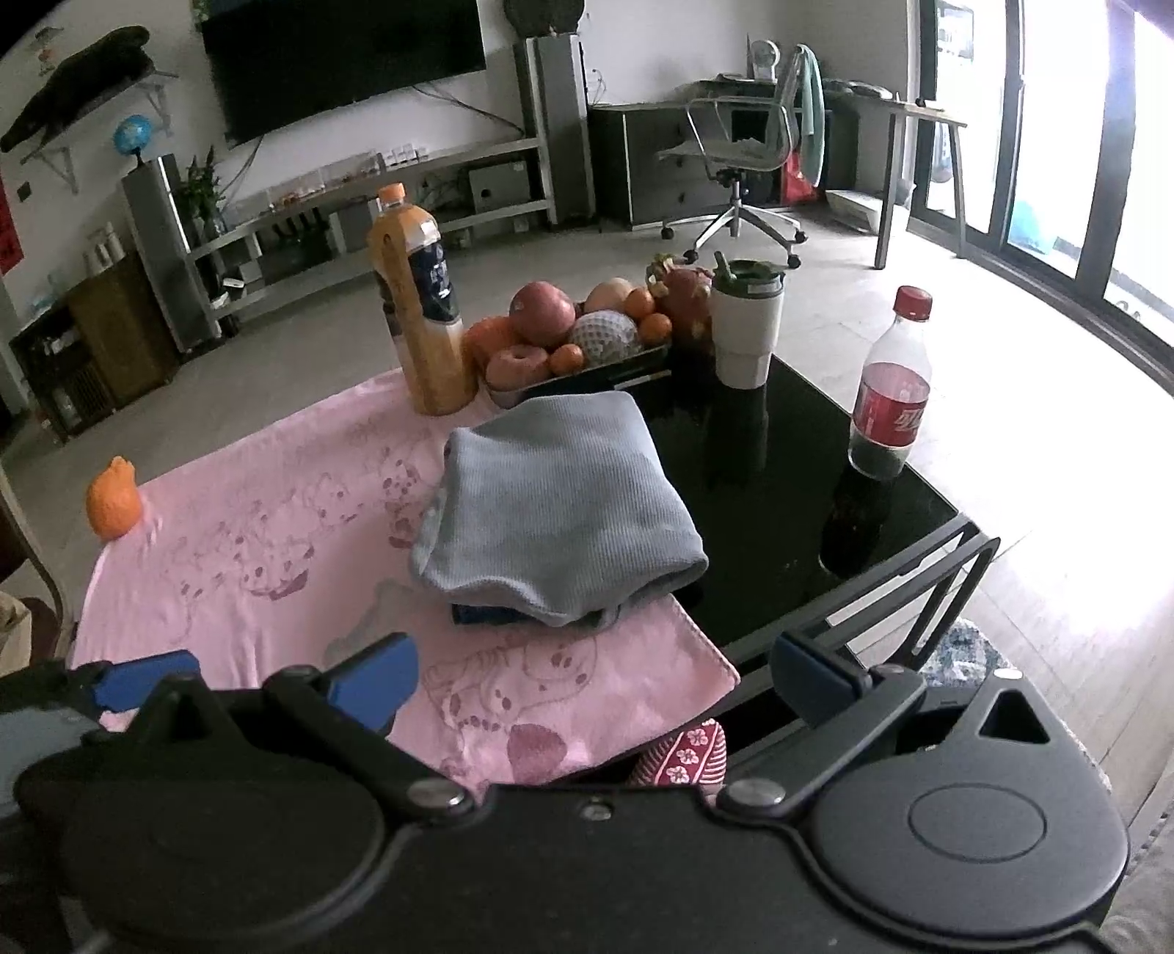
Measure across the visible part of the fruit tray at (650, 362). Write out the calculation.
True span ≈ 22.5 cm
Opposite edges: (492, 399), (667, 360)
Span in the image = √((667 - 492)² + (399 - 360)²) = 179 px
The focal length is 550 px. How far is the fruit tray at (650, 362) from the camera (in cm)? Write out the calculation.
Distance = focal length × true span / span in the image = 550 × 22.5 / 179 = 69.1 cm
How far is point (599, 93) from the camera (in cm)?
200.3
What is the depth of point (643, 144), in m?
1.938
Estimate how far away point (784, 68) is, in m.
1.298
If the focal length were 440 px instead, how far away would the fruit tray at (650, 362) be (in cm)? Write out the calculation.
Distance = focal length × true span / span in the image = 440 × 22.5 / 179 = 55.3 cm
